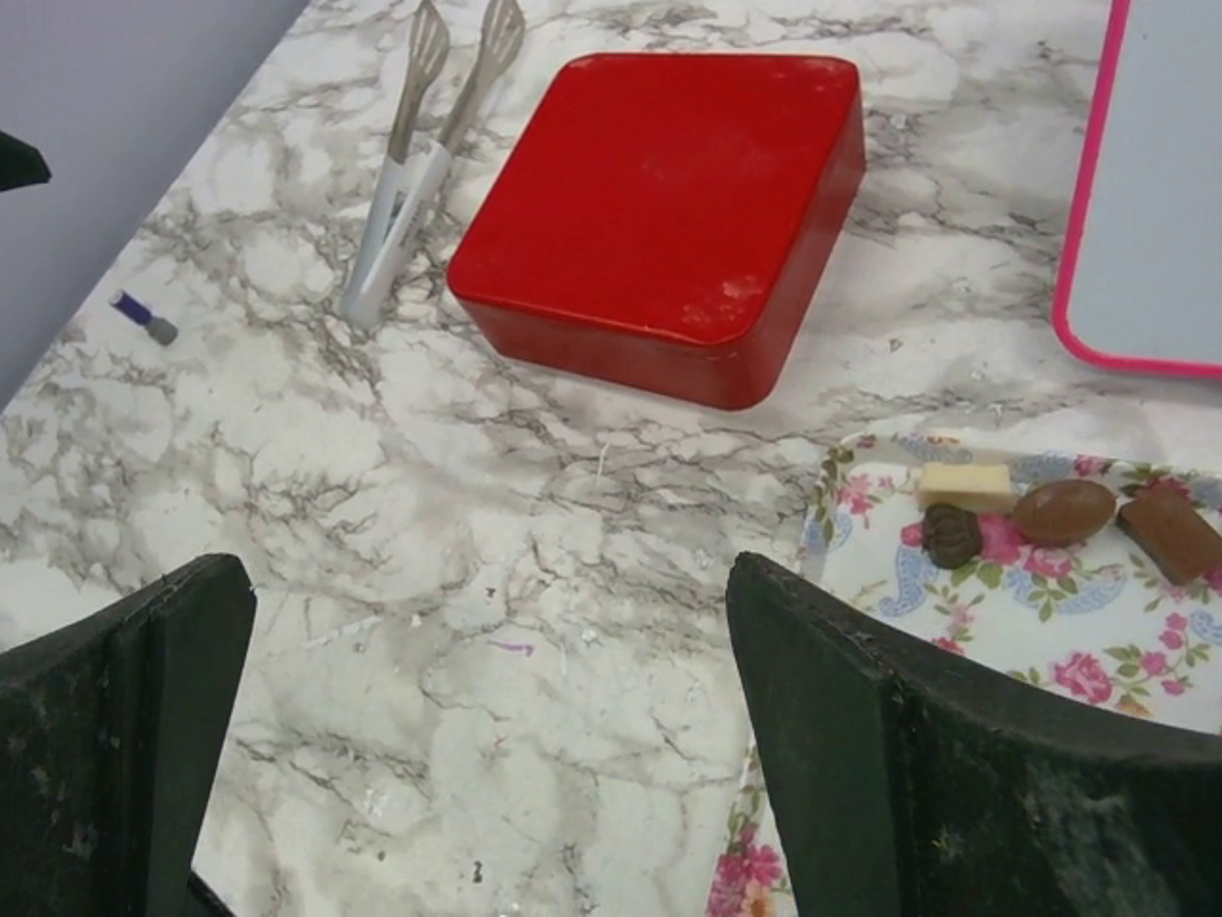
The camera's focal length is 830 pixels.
Of the two objects, the red box located at [636, 268] and the chocolate located at [1159, 520], the one that is longer in reality is the red box.
Relative to the chocolate located at [1159, 520], the red box located at [636, 268] is on the left in the image.
Left/right direction to push the red box located at [636, 268] to the floral tray located at [1169, 654]: right.
Along the image's vertical axis, the floral tray located at [1169, 654] is displaced from the red box located at [636, 268] in this direction: down.
Vertical direction of the chocolate located at [1159, 520] from the red box located at [636, 268] in the frame: down
